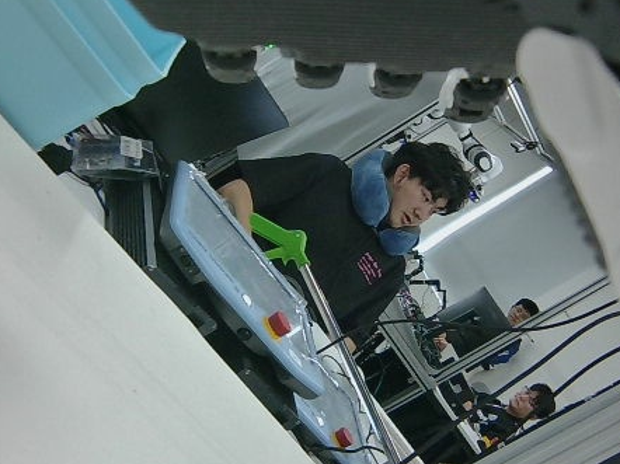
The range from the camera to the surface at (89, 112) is 515 mm.
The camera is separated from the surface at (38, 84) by 502 mm.
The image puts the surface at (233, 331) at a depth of 736 mm.
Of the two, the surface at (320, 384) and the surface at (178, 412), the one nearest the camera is the surface at (178, 412).
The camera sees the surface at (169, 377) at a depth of 510 mm.
